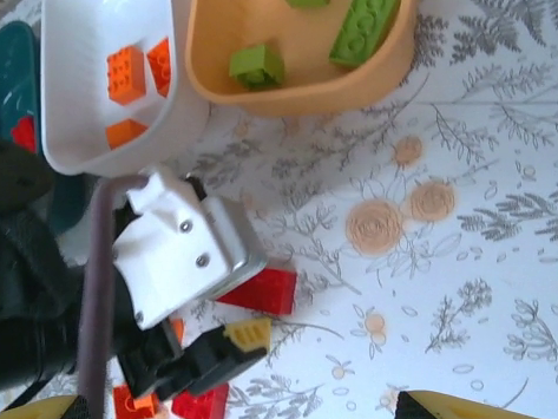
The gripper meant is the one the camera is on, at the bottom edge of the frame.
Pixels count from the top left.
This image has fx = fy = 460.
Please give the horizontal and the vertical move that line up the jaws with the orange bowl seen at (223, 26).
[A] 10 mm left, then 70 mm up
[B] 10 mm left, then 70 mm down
[A] 10 mm left, then 70 mm up
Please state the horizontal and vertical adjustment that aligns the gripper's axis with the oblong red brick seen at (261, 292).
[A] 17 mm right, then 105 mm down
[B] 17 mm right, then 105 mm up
[A] 17 mm right, then 105 mm down
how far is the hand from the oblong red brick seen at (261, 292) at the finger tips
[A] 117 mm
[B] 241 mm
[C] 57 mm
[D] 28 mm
[B] 241 mm
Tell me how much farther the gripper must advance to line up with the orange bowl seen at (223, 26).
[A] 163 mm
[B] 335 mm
[B] 335 mm
